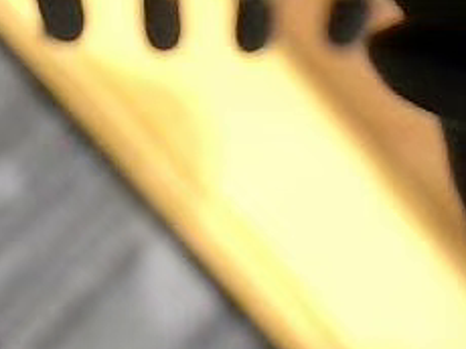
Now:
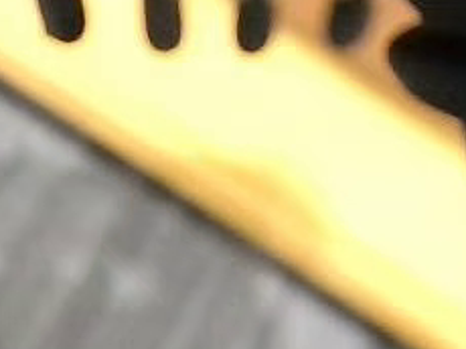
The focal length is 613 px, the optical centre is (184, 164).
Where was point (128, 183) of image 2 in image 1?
[15, 77]
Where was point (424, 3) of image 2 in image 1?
on the gripper
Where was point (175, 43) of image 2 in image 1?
on the gripper
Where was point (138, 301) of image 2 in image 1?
out of view
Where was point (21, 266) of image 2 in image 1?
out of view
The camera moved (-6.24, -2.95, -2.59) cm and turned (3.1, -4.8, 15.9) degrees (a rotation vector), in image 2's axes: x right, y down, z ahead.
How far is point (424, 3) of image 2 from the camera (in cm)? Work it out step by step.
Match in image 1: it moves with the camera, so can't triangulate
Depth by eye ≈ 6.7 cm
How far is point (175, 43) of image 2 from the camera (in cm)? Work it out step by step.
Match in image 1: it moves with the camera, so can't triangulate
Depth by eye ≈ 18.1 cm
